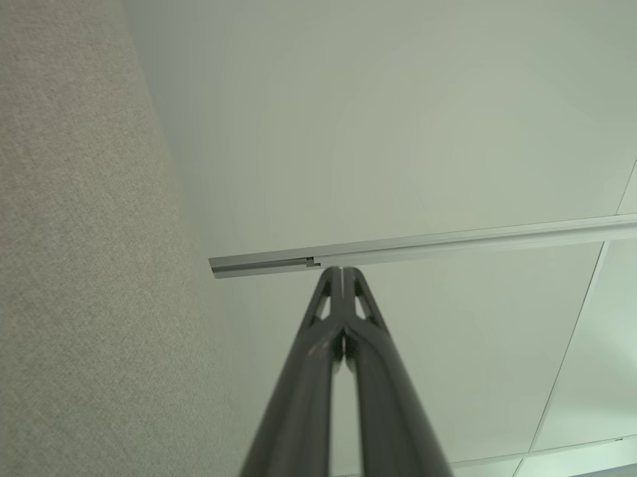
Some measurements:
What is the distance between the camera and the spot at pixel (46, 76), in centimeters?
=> 18.8 centimeters
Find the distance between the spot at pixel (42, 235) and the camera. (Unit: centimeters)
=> 17.9 centimeters
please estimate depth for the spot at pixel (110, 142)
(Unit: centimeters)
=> 24.2 centimeters
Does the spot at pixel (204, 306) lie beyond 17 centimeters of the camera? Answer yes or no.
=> yes
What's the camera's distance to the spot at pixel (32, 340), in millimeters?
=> 169 millimeters
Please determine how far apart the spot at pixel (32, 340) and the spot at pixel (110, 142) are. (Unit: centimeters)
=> 14.0 centimeters
